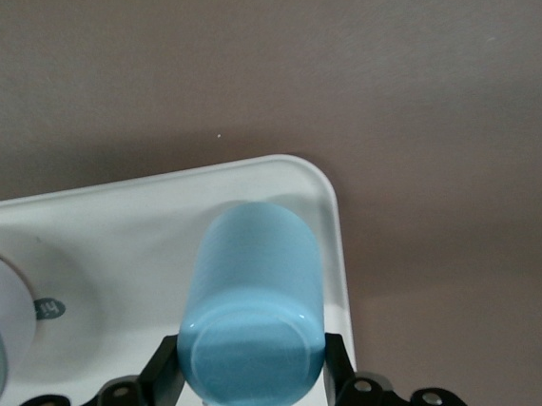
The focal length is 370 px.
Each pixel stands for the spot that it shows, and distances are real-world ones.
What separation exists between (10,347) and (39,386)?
79 mm

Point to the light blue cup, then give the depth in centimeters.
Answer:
(251, 308), 12.8 centimeters

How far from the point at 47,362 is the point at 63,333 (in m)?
0.028

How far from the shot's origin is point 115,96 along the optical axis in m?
0.213

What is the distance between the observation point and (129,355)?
25.7cm

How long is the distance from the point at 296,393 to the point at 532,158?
205mm

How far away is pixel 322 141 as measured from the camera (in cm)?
22.2

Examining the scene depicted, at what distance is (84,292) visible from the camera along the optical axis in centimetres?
24.3

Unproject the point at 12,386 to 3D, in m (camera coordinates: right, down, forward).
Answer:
(-0.184, 0.131, 0.261)

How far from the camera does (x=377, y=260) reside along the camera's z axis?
24.3cm

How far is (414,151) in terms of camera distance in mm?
224

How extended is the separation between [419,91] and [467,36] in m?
0.039

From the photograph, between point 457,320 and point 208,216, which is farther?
point 457,320

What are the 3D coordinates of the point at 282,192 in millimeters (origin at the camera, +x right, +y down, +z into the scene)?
(7, -6, 228)

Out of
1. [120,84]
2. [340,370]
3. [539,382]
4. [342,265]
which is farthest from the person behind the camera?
[539,382]

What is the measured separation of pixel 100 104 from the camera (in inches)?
8.43

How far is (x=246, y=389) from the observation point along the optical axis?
5.29 inches

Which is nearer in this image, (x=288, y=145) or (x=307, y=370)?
(x=307, y=370)
